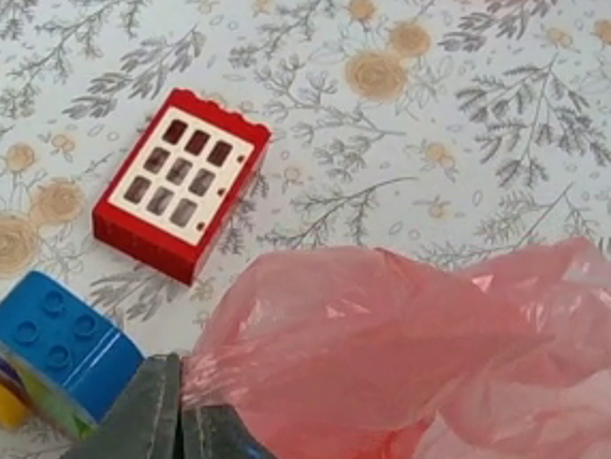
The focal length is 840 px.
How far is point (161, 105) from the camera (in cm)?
52.3
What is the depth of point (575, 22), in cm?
57.6
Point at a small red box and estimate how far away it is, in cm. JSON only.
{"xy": [189, 169], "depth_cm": 46.7}
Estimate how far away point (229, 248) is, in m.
0.485
